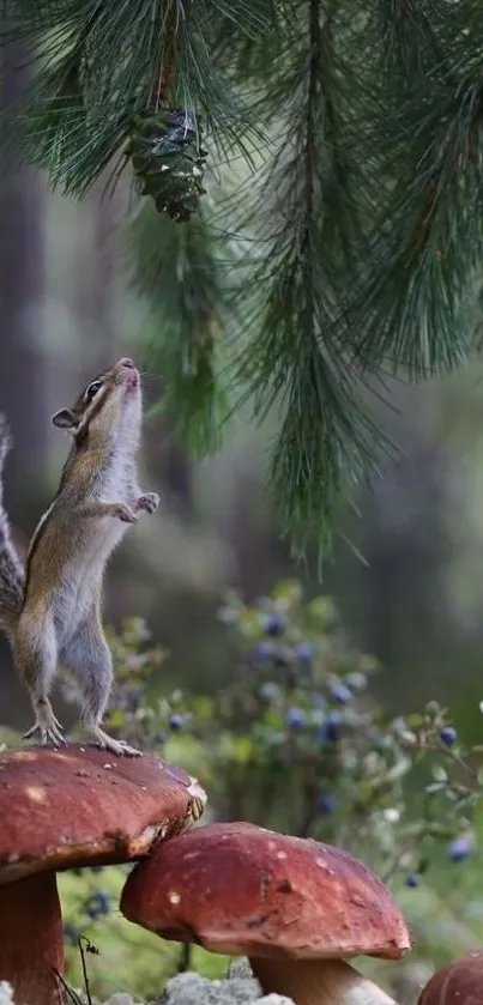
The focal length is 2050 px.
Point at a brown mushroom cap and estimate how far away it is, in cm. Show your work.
Position in the image: (265, 897)
Edges: (128, 878), (402, 916)
Apparent span = sqrt((402 - 128)^2 + (916 - 878)^2) = 277 px
Real span: about 12.5 cm
Distance from the camera = focal length * real span / apparent span = 2050 * 12.5 / 277 = 92.5 cm
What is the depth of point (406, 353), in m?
1.143
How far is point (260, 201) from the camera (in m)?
1.198
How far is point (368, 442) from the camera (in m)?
1.196
